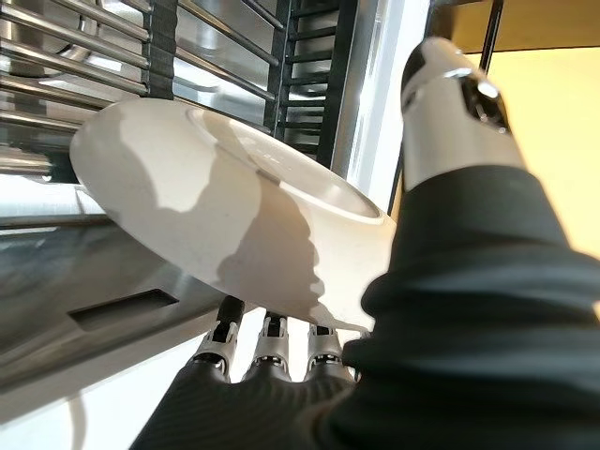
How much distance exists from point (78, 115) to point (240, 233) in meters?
0.15

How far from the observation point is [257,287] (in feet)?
0.28

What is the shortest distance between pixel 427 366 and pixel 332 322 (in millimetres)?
51

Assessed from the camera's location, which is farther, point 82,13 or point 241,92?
point 241,92

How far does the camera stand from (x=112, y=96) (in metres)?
0.18

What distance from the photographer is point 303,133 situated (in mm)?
264

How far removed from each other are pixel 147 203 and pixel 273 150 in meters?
0.12

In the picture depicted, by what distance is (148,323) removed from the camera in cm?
13.7

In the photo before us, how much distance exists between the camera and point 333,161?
256mm

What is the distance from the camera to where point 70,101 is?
0.516ft

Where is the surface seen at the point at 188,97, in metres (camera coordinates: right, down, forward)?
(-0.083, -0.106, 0.230)

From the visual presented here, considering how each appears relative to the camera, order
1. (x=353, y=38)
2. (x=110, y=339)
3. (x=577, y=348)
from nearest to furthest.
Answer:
1. (x=577, y=348)
2. (x=110, y=339)
3. (x=353, y=38)

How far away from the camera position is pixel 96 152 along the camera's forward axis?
0.312 ft

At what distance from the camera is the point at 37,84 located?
0.15m

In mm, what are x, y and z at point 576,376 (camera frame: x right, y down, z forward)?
(37, 19, 37)

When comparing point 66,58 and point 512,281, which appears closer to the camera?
point 512,281

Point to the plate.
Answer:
(233,216)
